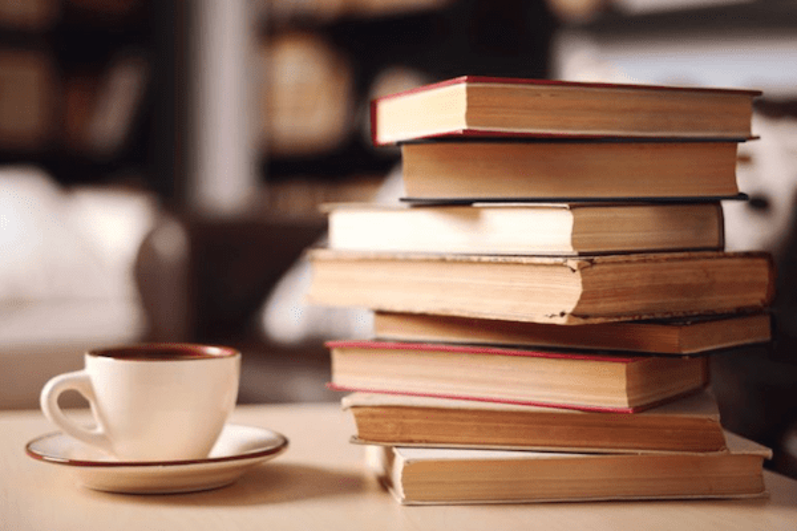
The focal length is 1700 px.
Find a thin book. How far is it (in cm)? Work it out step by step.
Position in the image: (525, 230)
Opposite edges: (330, 230), (720, 230)
Apparent span = 720 - 330 = 390 px
Real span ≈ 21.0 cm
Distance from the camera = focal length × real span / apparent span = 1700 × 21.0 / 390 = 91.5 cm
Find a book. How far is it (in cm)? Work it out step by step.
Position in the image: (546, 284)
Opposite edges: (311, 284), (773, 288)
Apparent span = √((773 - 311)² + (288 - 284)²) = 462 px
Real span ≈ 24.8 cm
Distance from the camera = focal length × real span / apparent span = 1700 × 24.8 / 462 = 91.3 cm
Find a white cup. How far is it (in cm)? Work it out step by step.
Position in the image: (150, 400)
Opposite edges: (41, 408), (235, 392)
Apparent span = √((235 - 41)² + (408 - 392)²) = 195 px
Real span ≈ 10.4 cm
Distance from the camera = focal length × real span / apparent span = 1700 × 10.4 / 195 = 90.7 cm
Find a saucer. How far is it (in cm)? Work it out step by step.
Position in the image: (161, 473)
Opposite edges: (28, 454), (286, 446)
Apparent span = √((286 - 28)² + (454 - 446)²) = 258 px
Real span ≈ 13.6 cm
Distance from the camera = focal length × real span / apparent span = 1700 × 13.6 / 258 = 89.6 cm
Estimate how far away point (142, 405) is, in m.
0.898
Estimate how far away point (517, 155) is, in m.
0.911
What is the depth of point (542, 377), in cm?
89.6
